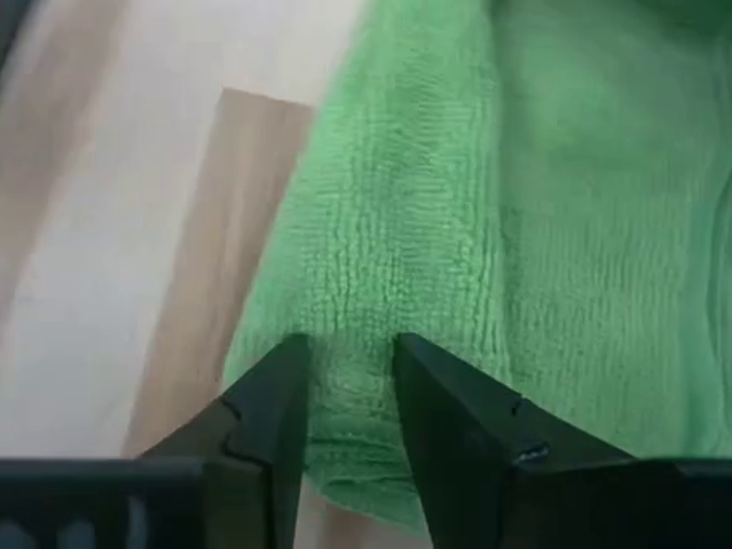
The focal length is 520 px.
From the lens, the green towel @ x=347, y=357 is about four inches away.
